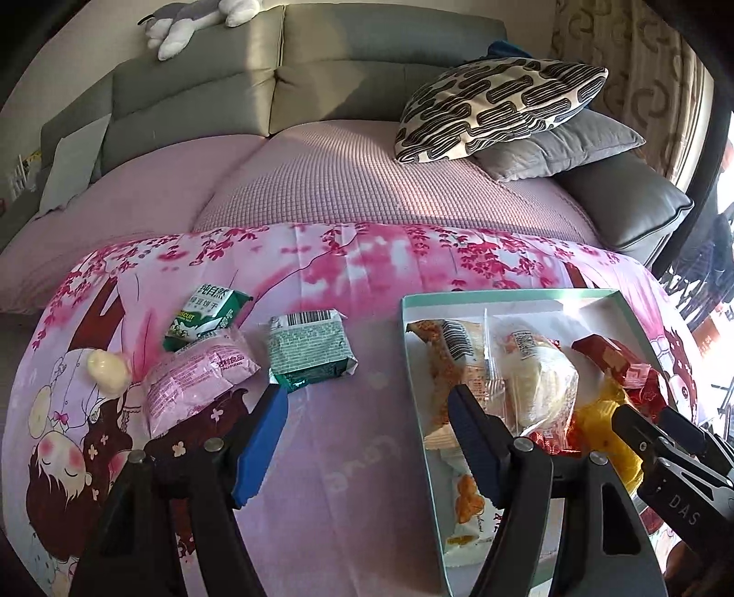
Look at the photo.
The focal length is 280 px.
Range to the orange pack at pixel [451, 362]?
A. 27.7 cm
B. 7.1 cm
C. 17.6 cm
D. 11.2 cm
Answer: C.
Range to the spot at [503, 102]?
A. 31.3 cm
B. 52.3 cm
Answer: A.
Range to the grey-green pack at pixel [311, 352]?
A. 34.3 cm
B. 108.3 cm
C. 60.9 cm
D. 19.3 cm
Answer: D.
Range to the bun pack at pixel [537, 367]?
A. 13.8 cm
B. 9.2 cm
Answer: A.
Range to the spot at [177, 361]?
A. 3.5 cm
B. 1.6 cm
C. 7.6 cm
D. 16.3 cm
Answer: D.
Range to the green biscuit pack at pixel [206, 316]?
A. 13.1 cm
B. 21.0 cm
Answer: B.
